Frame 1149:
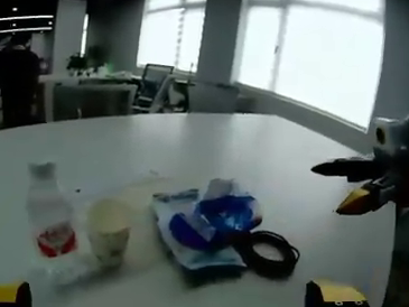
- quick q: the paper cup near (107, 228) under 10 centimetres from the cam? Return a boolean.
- False
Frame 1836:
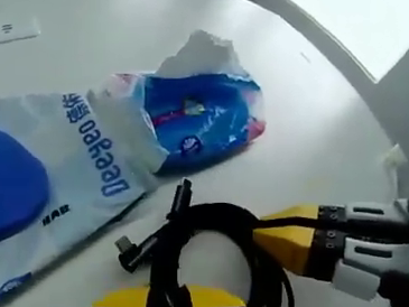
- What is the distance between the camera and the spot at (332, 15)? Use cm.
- About 144.2 centimetres.
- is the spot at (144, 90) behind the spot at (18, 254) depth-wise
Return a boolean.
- True
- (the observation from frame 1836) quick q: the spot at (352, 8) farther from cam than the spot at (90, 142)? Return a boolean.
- True
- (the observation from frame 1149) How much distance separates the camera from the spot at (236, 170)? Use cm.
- About 62.7 centimetres.
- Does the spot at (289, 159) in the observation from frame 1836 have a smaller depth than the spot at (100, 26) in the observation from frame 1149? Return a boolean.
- True
